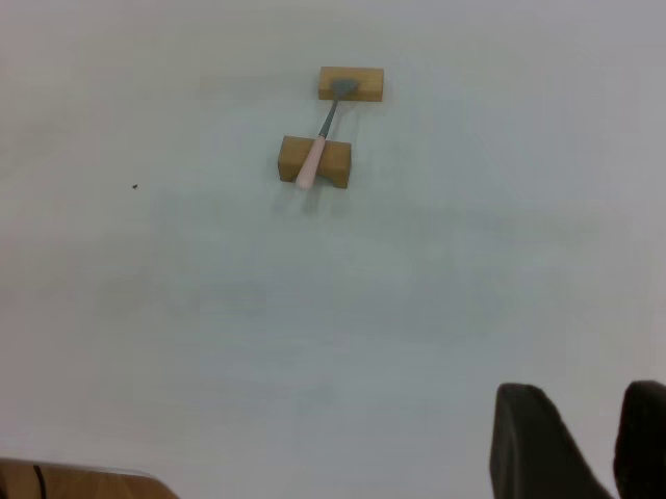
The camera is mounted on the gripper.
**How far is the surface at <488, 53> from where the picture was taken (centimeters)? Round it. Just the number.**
62

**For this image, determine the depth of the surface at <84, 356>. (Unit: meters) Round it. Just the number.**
0.48

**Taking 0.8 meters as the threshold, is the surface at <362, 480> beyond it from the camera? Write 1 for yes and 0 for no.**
0

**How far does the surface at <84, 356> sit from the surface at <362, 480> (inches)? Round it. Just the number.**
9

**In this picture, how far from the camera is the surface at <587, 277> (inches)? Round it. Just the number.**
20

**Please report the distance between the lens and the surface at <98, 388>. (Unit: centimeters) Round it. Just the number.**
46

